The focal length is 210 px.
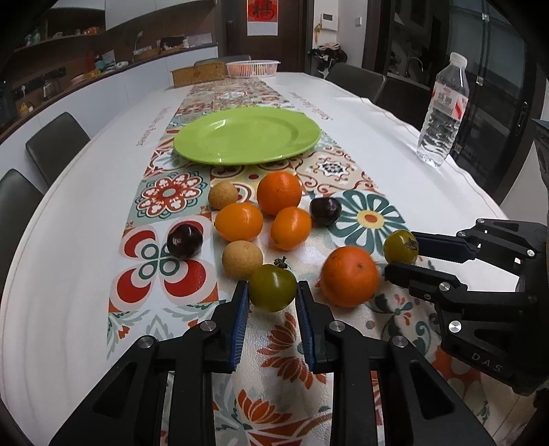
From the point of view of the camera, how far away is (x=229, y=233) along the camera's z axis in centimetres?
15.6

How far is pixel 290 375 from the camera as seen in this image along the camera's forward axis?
10.8 centimetres

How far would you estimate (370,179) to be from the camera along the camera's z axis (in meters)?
0.237

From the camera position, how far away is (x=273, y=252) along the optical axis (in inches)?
6.56

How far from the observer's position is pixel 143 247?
168 mm

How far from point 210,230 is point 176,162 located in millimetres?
147

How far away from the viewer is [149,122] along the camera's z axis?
40.7 cm

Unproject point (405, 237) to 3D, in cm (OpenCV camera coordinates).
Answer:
(9.2, 0.3, 12.5)

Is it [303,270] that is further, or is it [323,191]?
[323,191]

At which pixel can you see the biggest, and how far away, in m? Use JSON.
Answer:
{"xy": [348, 276], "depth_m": 0.120}

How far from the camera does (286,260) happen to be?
0.162 metres

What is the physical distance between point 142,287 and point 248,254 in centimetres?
9.4

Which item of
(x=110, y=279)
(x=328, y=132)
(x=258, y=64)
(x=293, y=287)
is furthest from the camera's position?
(x=258, y=64)

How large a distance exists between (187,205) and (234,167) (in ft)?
0.260

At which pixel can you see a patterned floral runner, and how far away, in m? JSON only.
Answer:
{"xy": [165, 192], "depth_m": 0.218}

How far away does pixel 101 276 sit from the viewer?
5.73 inches

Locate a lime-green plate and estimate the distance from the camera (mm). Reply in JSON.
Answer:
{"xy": [247, 137], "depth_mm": 291}

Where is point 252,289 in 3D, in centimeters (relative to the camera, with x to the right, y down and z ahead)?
(-1.1, 3.1, 11.2)

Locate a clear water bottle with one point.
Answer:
(443,113)

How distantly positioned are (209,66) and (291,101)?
1.980 feet

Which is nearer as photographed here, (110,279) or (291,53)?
(110,279)

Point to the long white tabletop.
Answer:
(86, 213)
